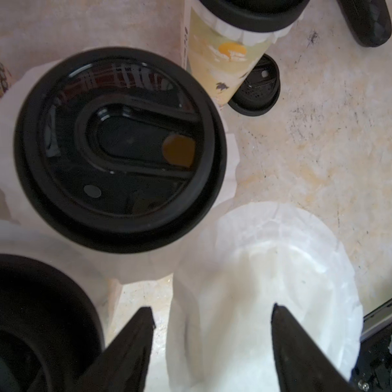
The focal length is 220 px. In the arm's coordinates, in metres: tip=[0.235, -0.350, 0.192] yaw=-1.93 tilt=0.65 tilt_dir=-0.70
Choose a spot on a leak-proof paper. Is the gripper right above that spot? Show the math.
Leak-proof paper: at (274, 258)
Going straight down, the gripper lands at: (174, 259)
Offset right in the picture ~ 0.036 m
Offset up in the picture ~ 0.022 m
Picture right, in the arm's axes = (cos(yaw), sin(yaw)) = (cos(-1.93), sin(-1.93)) = (-0.352, -0.936)
Picture up, in the arm's axes = (-sin(yaw), cos(yaw)) = (0.936, -0.352)
Move = offset right * picture right + offset up * picture up = 0.036 * (-0.352, -0.936) + 0.022 * (0.936, -0.352) = (0.008, -0.041) m
Target = tip + move = (0.235, -0.350) + (0.008, -0.041) = (0.243, -0.391) m
Length of the move = sqrt(0.008**2 + (-0.041)**2) = 0.042 m
Lined up (within 0.02 m)? 0.042 >= 0.02, so no
